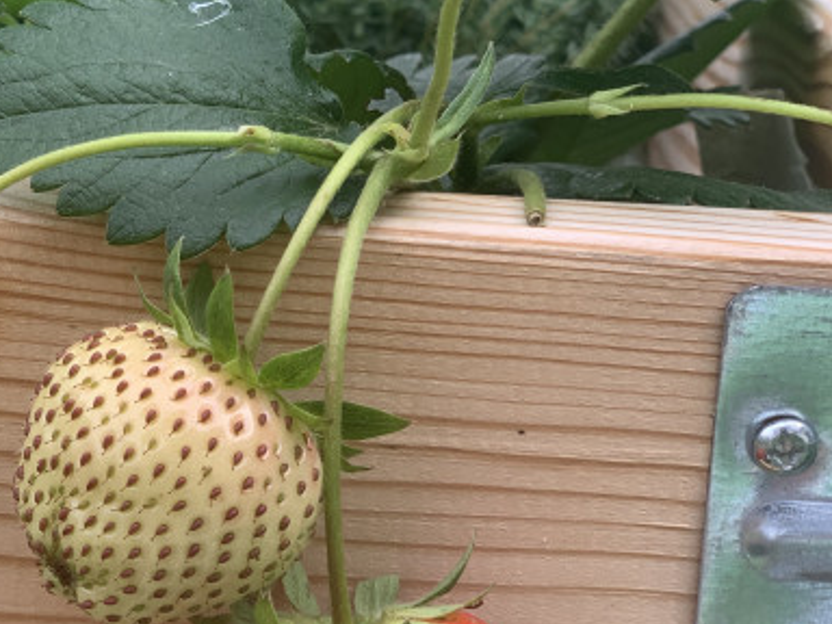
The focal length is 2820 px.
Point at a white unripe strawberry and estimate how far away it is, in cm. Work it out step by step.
Location: (161, 479)
Edge pixels: (35, 395), (287, 566)
Apparent size = √((287 - 35)² + (566 - 395)²) = 305 px
Real size ≈ 3.2 cm
Depth = focal length · real size / apparent size = 2820 · 3.2 / 305 = 29.6 cm
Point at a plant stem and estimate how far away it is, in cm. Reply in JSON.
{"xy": [40, 165], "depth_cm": 31.3}
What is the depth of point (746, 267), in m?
0.335
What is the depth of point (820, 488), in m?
0.343
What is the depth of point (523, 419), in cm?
34.3
